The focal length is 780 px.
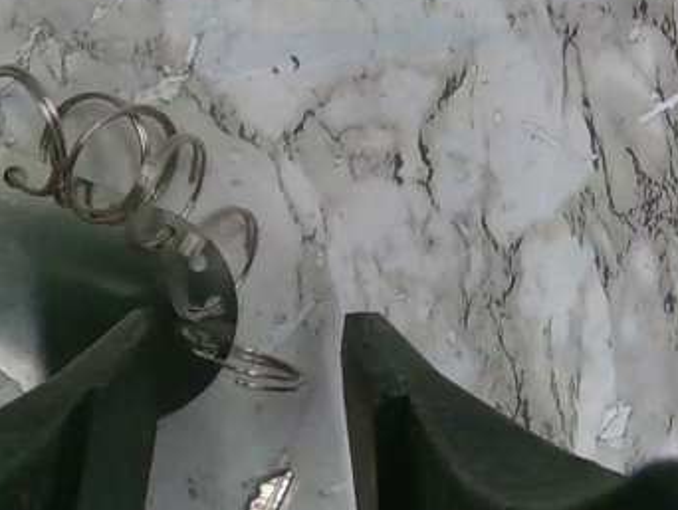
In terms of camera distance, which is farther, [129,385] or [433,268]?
[433,268]

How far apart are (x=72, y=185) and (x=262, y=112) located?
0.132ft

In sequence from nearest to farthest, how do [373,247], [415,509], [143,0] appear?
[415,509] → [143,0] → [373,247]

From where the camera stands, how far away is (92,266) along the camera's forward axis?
0.150m

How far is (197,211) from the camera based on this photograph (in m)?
0.155

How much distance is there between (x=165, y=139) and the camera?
0.152m

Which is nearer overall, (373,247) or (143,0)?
(143,0)

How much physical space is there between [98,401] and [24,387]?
6.3 cm

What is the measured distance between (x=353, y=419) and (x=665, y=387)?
0.100m

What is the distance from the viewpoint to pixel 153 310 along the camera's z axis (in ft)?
0.510

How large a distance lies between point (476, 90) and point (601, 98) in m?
0.031

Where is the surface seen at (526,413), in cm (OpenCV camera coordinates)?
(4.3, 3.6, 18.4)

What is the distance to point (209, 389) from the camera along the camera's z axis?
0.161 m

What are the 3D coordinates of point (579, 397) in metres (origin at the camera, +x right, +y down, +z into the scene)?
(0.056, 0.033, 0.188)

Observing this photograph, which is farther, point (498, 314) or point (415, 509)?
point (498, 314)

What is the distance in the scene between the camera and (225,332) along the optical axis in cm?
16.0

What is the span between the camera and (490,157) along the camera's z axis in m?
0.172

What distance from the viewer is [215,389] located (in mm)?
162

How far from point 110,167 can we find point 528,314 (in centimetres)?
9.8

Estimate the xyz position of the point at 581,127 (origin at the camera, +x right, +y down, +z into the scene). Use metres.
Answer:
(0.054, -0.029, 0.178)

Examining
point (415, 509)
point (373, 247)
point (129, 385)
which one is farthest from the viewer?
point (373, 247)

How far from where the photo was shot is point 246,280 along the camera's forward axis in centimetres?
16.0

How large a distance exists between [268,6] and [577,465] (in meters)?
0.109
